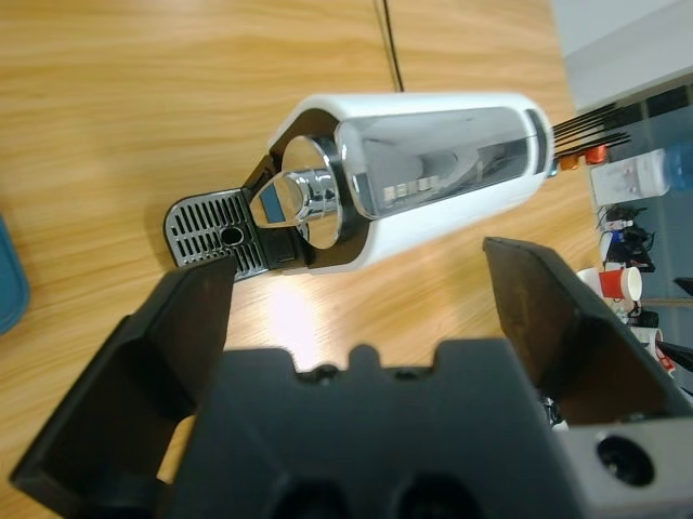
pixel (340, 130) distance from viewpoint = 0.156 meters
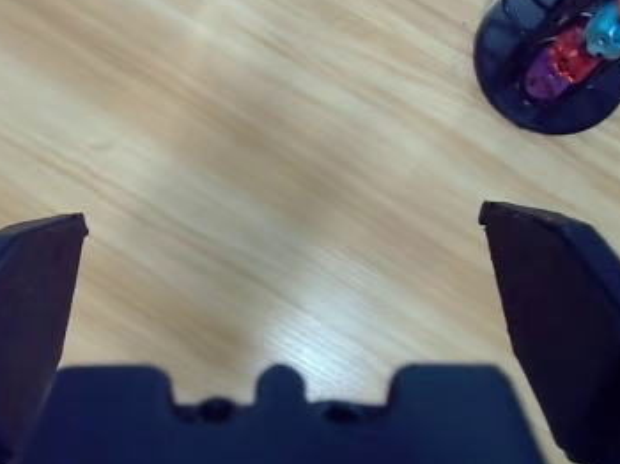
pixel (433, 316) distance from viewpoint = 0.361 meters
